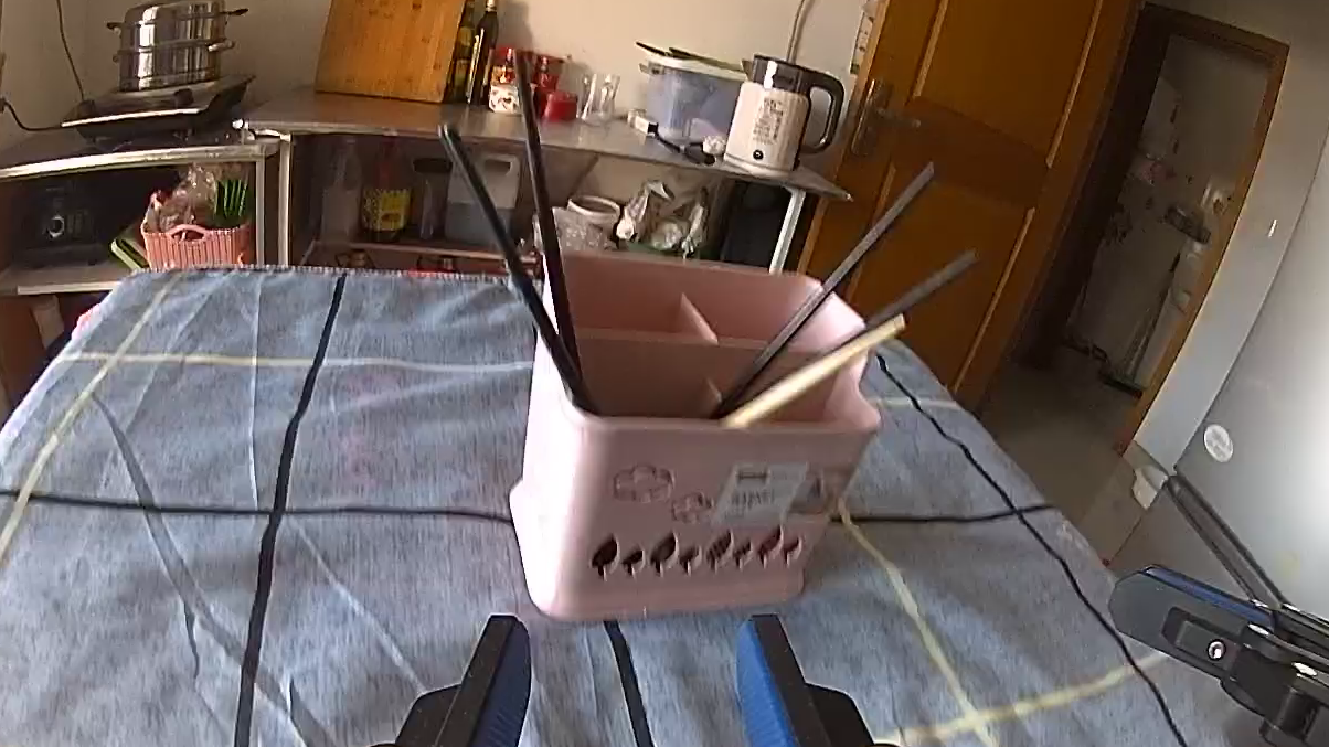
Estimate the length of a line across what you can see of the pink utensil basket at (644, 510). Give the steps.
Physical size ~ 17.4 cm
Opposite edges: (677, 611), (716, 264)
Apparent size = sqrt((716 - 677)**2 + (611 - 264)**2) = 349 px
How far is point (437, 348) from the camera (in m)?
0.476
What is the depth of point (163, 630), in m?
0.240
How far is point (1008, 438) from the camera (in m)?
2.275
